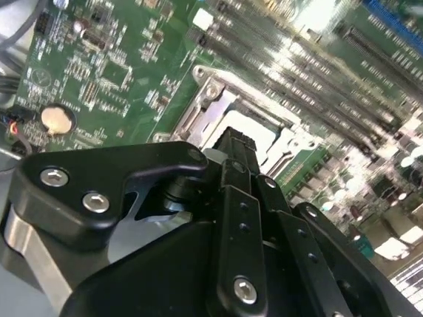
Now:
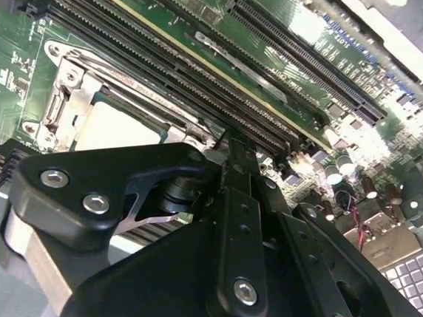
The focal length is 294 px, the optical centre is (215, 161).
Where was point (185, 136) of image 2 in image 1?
[294, 134]
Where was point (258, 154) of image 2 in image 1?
[345, 147]
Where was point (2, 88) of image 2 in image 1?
[145, 106]
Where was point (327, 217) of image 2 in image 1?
[400, 196]
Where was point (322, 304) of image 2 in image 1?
on the gripper
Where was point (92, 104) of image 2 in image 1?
[225, 113]
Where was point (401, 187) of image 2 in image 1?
out of view
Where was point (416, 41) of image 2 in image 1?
out of view
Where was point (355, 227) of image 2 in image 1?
out of view
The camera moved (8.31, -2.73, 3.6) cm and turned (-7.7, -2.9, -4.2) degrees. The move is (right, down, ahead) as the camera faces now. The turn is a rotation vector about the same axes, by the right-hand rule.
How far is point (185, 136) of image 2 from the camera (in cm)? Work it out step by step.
Match in image 1: (294, 134)
Lens distortion: small
With the camera's turn undone = (294, 134) rotated by (7.7, 2.9, 4.2) degrees = (315, 99)
Parallax in x = 315 − 185 = 130 px
Pixels from centre = 315 − 215 = 100 px
Depth = (focal length × move right − pixels from centre × move ahead) ÷ parallax = (294 × 8.31 − 100 × 3.6) ÷ 130 = (2443.14 − 360) ÷ 130 = 2083.14 ÷ 130 = 16.0 cm
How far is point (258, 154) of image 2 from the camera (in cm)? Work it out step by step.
Match in image 1: (345, 147)
Lens distortion: small
With the camera's turn undone = (345, 147) rotated by (7.7, 2.9, 4.2) degrees = (367, 117)
Parallax in x = 367 − 258 = 109 px
Pixels from centre = 367 − 215 = 152 px
Depth = (focal length × move right − pixels from centre × move ahead) ÷ parallax = (294 × 8.31 − 152 × 3.6) ÷ 109 = (2443.14 − 547.2) ÷ 109 = 1895.94 ÷ 109 = 17.4 cm
